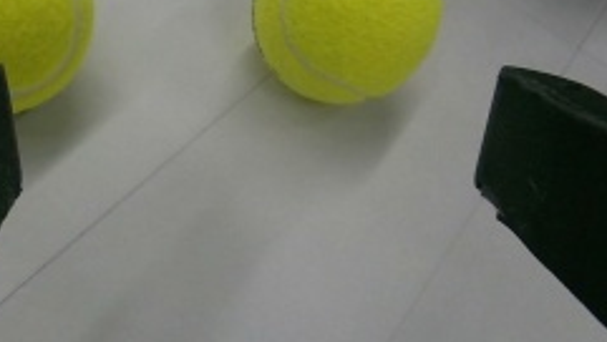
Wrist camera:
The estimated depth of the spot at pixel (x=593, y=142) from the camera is 0.082 m.
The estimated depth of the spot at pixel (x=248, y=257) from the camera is 0.178 m.
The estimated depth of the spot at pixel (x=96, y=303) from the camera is 0.154 m.
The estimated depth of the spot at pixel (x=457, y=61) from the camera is 0.258 m.
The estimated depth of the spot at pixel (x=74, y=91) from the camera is 0.187 m.
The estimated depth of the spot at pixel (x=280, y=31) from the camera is 0.181 m.
